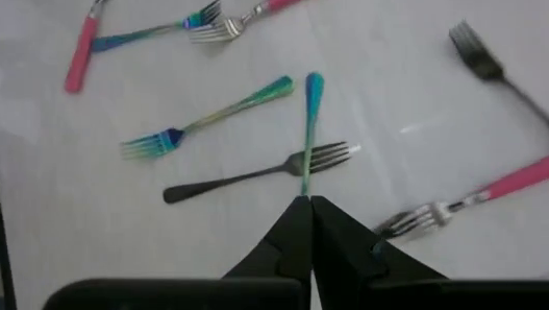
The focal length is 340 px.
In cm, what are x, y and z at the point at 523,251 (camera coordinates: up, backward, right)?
(-9.0, -31.4, 23.4)

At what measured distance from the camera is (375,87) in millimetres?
360

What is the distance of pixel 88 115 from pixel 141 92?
0.074 metres

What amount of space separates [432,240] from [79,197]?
1.292 ft

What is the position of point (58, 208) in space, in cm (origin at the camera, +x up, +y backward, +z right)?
(-6.3, -40.0, -25.8)

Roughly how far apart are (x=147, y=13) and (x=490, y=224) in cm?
45.5

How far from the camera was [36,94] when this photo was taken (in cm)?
43.0

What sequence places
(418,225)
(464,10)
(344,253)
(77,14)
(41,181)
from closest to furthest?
(344,253), (418,225), (464,10), (41,181), (77,14)

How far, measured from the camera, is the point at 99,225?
38.8 cm

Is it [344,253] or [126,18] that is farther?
[126,18]

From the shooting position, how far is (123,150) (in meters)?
0.398

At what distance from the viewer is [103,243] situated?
384 mm

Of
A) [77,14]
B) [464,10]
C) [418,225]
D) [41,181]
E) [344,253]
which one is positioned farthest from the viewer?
[77,14]

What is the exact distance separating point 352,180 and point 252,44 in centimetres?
19.3

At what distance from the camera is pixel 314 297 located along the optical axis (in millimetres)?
339

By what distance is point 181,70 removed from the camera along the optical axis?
40.2 centimetres

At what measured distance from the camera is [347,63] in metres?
0.369

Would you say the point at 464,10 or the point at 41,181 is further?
the point at 41,181

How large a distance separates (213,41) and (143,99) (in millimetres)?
110

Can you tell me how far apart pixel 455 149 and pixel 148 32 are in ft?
1.245

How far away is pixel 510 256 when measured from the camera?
1.032ft

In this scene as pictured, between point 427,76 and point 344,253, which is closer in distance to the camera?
point 344,253

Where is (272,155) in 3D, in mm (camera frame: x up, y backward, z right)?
(0, -368, -2)
